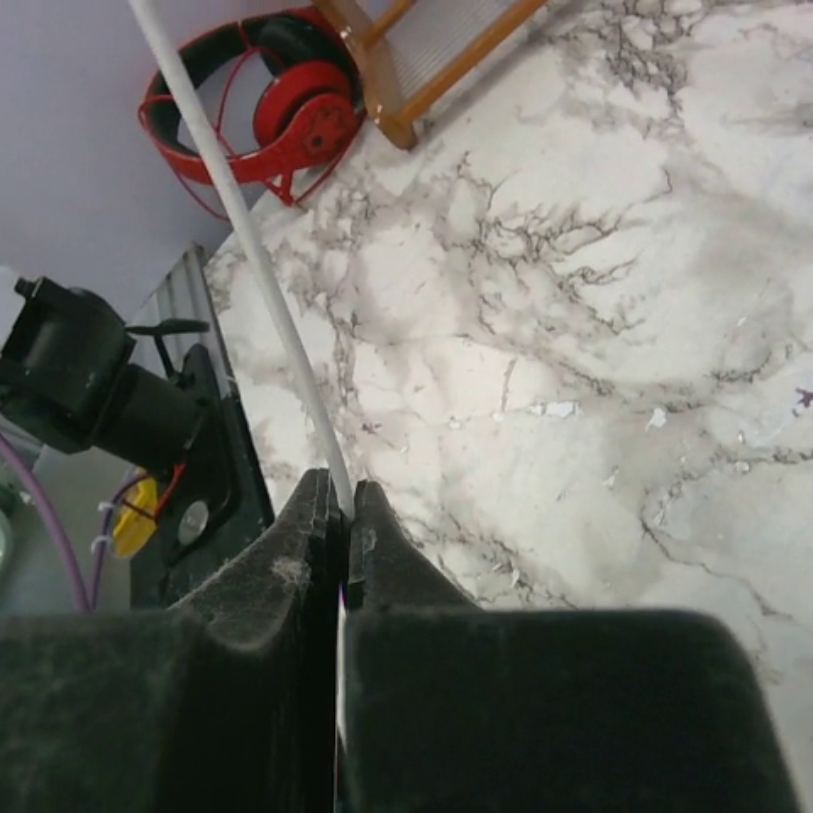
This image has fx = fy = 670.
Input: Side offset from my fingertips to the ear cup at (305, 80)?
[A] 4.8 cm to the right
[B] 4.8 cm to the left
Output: [B] 4.8 cm to the left
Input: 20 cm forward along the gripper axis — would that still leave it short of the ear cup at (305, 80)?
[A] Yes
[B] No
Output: [A] Yes
